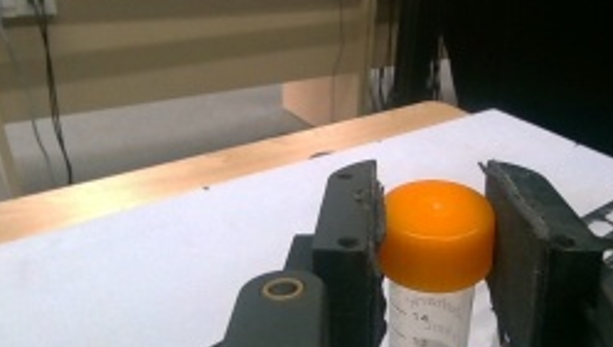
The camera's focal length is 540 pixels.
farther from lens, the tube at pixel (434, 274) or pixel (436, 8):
Pixel (436, 8)
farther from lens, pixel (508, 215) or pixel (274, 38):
Pixel (274, 38)
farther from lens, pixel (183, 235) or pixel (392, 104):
Pixel (392, 104)
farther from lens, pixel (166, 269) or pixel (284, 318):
Pixel (166, 269)
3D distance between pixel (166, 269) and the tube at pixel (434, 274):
31.7 cm
